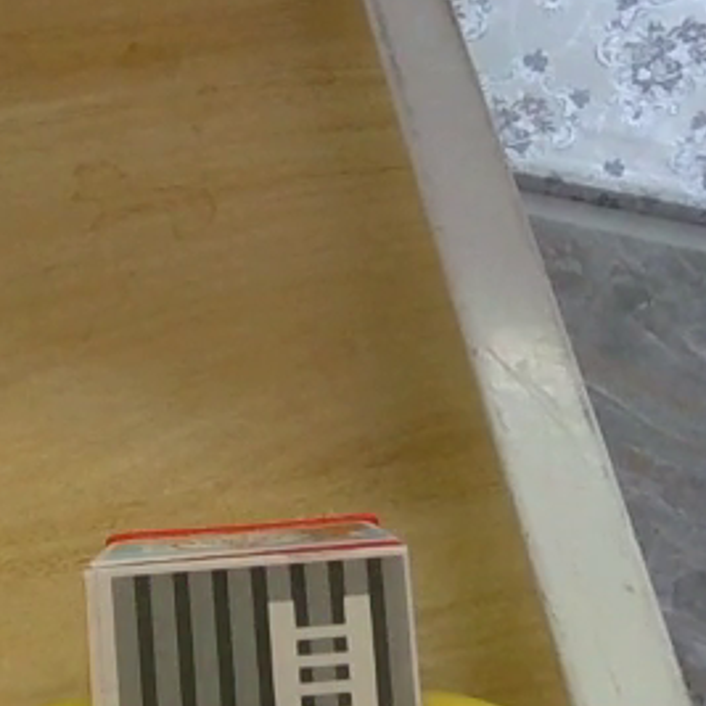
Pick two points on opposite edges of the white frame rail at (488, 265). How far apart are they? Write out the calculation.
True span ≈ 1.2 cm
Edges: (447, 279), (538, 248)
Span in the image = √((538 − 447)² + (279 − 248)²) = 96 px
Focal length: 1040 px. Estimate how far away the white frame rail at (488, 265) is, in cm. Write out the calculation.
Depth = focal length × true span / span in the image = 1040 × 1.2 / 96 = 13.0 cm
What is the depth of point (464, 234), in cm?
12.7
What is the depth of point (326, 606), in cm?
7.7
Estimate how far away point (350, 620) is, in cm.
7.7
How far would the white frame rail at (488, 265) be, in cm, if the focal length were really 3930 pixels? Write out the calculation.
Depth = focal length × true span / span in the image = 3930 × 1.2 / 96 = 49.1 cm
